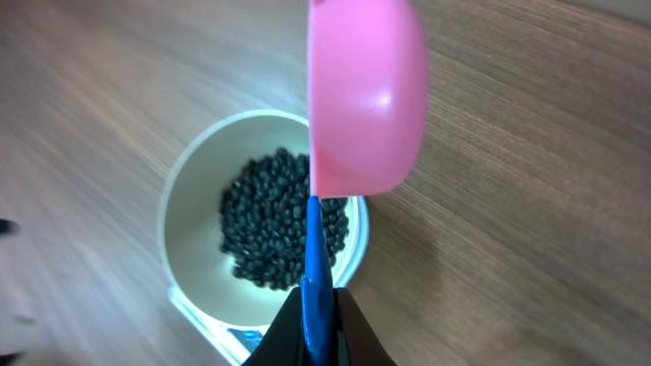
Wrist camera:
Need the camera-distance difference: the spot at pixel (604, 153) minus the spot at pixel (348, 351). [mm] No need to be exact.

219

